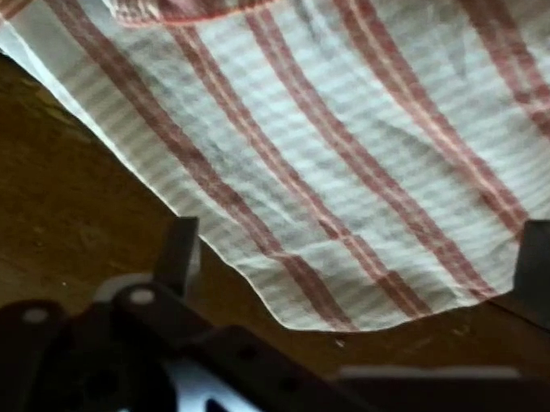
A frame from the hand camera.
spatial distance the spot at pixel [43, 157] to the tablecloth seen at [319, 208] ... 11 cm
